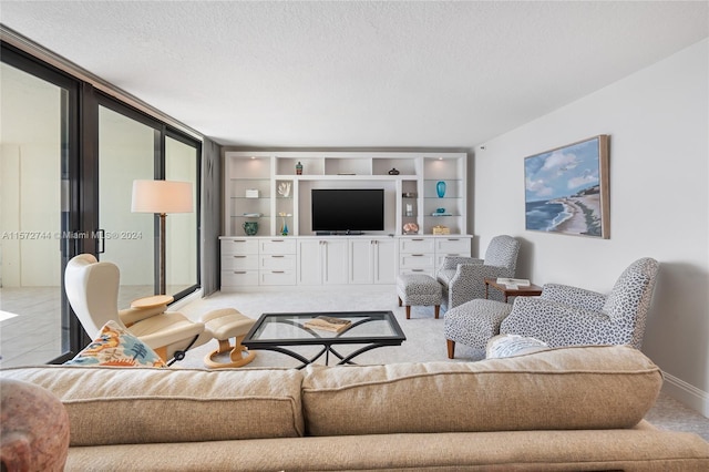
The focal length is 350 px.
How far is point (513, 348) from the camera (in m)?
1.285
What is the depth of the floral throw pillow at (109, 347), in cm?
120.5
